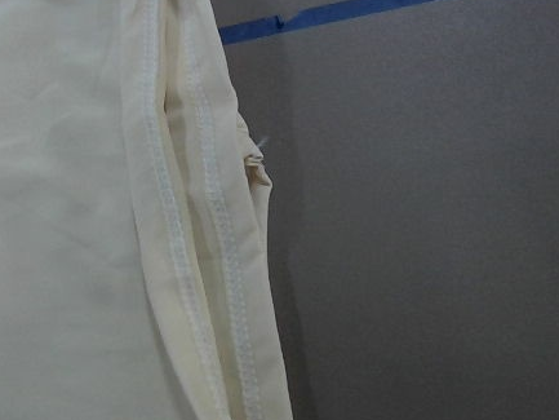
Q: what is distance of the point at x=209, y=389 to the camera
[cm] Roughly is fine. Return JSON.
A: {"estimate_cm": 24}
Q: how far away is the point at x=443, y=326 from the camera in this shot
[cm] Roughly is fine. Return JSON.
A: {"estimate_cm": 24}
Q: For this image, determine the depth of the point at x=453, y=111. [cm] Roughly is fine. Return JSON.
A: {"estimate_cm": 26}
Q: What's the camera's distance to the point at x=443, y=215? [cm] Roughly is fine. Return JSON.
A: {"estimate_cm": 25}
Q: Give the depth of the point at x=0, y=173 relative to the camera. [cm] Roughly is fine. Return JSON.
A: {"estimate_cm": 27}
Q: Please tell me the depth of the point at x=550, y=36 as seen from the camera. [cm] Roughly is fine. Return JSON.
A: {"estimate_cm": 27}
